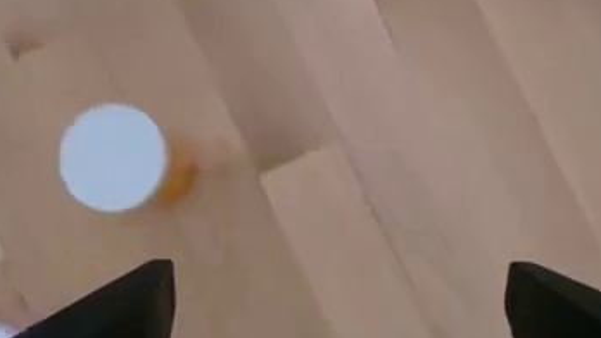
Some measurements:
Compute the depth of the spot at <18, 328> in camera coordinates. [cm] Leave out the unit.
28.9
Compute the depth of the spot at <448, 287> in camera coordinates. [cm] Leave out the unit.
28.2
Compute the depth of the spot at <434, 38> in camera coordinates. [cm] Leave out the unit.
29.5
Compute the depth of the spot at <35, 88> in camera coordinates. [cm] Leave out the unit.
30.1
